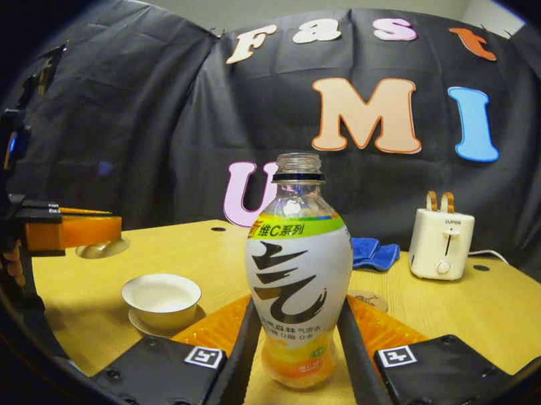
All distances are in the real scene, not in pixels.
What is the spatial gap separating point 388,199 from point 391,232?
0.127 meters

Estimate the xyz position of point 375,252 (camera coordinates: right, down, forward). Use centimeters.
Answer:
(28.5, 15.6, 52.2)

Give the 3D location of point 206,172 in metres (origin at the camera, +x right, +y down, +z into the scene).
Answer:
(-0.311, -0.163, 0.998)

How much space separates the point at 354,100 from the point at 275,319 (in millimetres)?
756

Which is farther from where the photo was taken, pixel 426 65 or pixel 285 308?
pixel 426 65

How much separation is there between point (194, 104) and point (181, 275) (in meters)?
1.000

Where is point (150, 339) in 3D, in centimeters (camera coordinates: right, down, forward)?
(-5.7, 6.7, 6.5)

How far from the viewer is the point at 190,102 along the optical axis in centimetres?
98.8

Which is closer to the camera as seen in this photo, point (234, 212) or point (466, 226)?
point (466, 226)

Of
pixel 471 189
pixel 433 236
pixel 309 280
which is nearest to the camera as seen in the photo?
pixel 309 280

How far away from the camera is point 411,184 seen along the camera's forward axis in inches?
23.05

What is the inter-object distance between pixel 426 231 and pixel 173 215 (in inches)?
40.88

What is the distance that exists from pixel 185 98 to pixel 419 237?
1245 mm

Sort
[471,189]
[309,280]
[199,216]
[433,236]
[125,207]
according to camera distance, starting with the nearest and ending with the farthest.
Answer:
[309,280], [433,236], [471,189], [125,207], [199,216]

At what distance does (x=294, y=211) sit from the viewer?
10.1 centimetres

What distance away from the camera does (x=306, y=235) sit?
92 millimetres

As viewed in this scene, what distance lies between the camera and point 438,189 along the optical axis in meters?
0.543

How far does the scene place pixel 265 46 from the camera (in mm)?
829

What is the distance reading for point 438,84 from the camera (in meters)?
0.473

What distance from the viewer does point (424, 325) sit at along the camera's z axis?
197 mm

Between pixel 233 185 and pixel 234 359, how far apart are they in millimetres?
898

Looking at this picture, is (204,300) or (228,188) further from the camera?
(228,188)

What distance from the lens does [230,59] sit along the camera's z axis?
943mm
